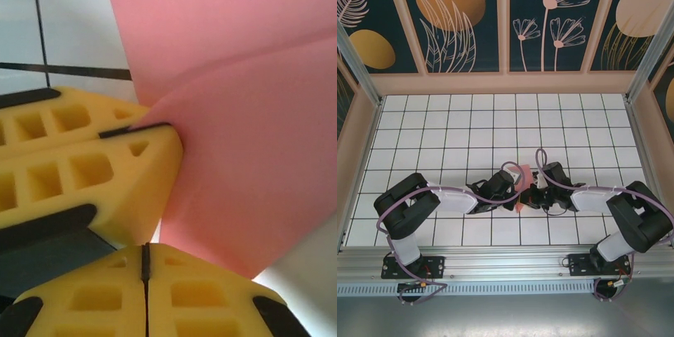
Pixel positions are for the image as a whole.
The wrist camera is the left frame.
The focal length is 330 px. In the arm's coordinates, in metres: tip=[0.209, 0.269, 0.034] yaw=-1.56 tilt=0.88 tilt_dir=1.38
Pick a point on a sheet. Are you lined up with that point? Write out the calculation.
Sheet: pixel (272, 106)
Going straight down, the gripper lands at: (202, 230)
Gap right in the image ≈ 0.020 m
Gap up in the image ≈ 0.045 m
Image right, in the arm's axes = (cos(yaw), sin(yaw)) = (cos(-1.56), sin(-1.56)) = (0.011, -1.000)
Image up, in the arm's axes = (-sin(yaw), cos(yaw)) = (1.000, 0.011)
Move = gap right × image right + gap up × image up = 0.020 × (0.011, -1.000) + 0.045 × (1.000, 0.011) = (0.045, -0.020) m
New position = tip + move = (0.209, 0.269) + (0.045, -0.020) = (0.254, 0.249) m
Length of the move = √(0.045² + (-0.020)²) = 0.049 m
Lined up (within 0.02 m)? 0.049 ≥ 0.02, so no
